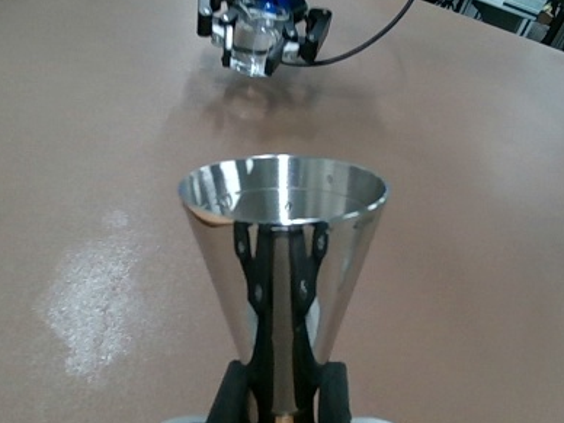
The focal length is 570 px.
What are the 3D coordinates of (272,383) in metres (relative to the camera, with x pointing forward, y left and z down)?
(0.134, 0.002, 0.040)

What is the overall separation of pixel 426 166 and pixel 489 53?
566 mm

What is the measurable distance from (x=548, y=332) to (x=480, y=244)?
3.82 inches

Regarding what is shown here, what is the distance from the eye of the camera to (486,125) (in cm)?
72.1

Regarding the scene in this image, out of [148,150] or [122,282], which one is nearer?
[122,282]

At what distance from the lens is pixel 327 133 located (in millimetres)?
574

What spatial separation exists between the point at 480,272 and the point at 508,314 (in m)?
0.04

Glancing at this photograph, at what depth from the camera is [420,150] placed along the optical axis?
603 millimetres

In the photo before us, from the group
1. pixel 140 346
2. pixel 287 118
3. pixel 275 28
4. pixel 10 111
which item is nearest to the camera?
pixel 140 346

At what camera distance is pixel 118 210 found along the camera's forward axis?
0.39m

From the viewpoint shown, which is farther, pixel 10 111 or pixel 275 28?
pixel 275 28

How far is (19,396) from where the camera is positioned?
10.81 inches

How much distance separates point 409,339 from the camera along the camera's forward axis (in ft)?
1.23

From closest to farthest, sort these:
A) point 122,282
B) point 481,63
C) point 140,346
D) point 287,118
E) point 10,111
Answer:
point 140,346 → point 122,282 → point 10,111 → point 287,118 → point 481,63

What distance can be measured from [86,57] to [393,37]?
21.47 inches

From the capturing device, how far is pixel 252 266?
117 mm

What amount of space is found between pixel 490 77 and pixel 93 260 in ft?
2.49

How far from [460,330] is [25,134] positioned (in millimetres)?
349

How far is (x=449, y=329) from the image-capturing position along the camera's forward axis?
0.39 m

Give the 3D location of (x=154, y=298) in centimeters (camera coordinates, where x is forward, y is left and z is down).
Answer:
(34.1, 7.4, 5.1)

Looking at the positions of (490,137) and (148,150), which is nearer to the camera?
(148,150)

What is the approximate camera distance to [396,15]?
103.0cm

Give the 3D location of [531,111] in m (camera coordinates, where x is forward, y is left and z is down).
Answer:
(0.828, -0.381, -0.153)
